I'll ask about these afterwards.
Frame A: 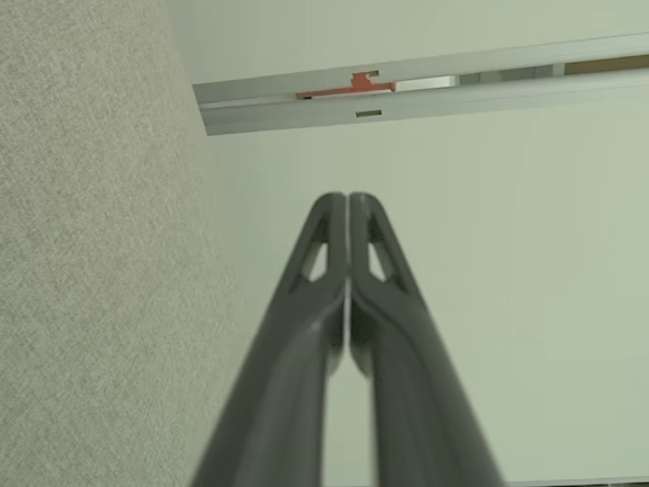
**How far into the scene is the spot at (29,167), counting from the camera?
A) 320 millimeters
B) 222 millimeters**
B

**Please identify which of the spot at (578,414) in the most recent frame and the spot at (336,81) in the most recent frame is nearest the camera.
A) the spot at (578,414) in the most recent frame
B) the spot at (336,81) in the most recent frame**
B

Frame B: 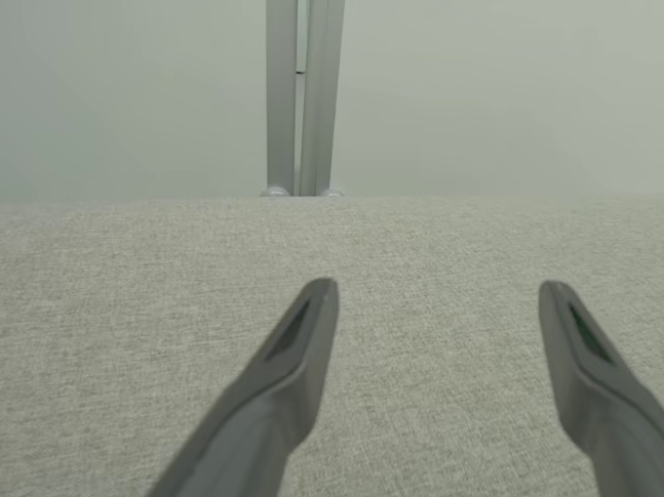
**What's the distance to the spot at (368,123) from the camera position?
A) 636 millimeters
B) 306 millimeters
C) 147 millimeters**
A

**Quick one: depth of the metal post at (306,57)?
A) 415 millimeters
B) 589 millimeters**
B

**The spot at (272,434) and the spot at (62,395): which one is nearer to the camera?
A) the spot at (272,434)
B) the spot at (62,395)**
A

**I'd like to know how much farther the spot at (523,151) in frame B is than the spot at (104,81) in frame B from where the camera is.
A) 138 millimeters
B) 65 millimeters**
A

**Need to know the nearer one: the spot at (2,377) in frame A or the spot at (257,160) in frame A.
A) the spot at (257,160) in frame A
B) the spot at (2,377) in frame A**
B

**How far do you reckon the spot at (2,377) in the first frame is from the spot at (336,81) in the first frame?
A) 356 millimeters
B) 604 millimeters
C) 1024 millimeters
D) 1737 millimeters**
B

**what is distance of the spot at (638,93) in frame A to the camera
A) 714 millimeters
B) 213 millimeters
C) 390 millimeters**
A

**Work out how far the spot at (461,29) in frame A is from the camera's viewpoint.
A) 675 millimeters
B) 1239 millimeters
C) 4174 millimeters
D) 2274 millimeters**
A

